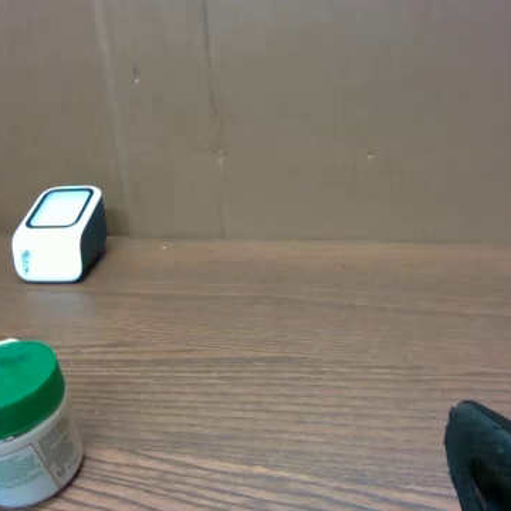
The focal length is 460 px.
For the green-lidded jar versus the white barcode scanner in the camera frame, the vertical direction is down.
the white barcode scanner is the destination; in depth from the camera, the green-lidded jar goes farther
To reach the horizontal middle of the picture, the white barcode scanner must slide right.
